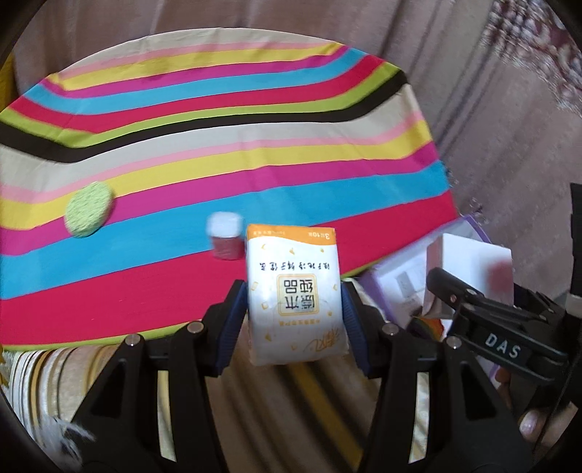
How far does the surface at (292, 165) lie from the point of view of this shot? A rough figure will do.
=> 12 inches
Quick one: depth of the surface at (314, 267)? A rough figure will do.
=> 4 inches
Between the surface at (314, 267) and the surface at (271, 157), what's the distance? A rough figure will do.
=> 9 inches
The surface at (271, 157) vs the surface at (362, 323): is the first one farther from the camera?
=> yes
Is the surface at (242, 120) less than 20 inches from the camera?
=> yes
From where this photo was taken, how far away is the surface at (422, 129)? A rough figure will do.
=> 14 inches
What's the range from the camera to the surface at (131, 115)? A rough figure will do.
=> 13 inches
